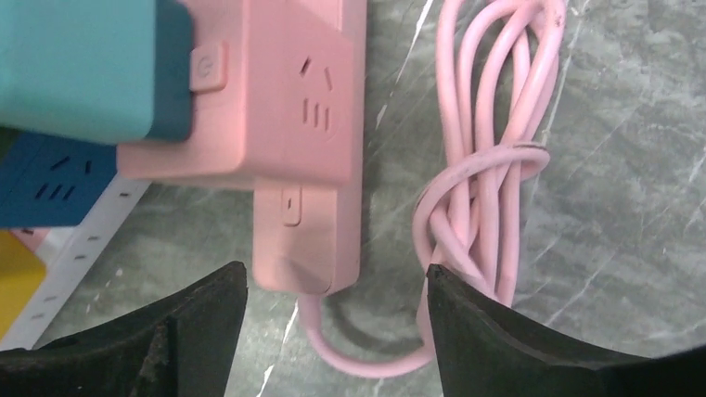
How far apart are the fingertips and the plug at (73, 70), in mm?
Approx. 98 mm

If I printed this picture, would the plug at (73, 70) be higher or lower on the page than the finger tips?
Higher

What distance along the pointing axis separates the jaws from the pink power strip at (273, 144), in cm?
Approx. 1.1 cm

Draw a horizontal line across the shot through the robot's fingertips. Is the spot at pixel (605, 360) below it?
Yes

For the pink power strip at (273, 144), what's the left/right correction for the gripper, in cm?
Left by 1.7 cm

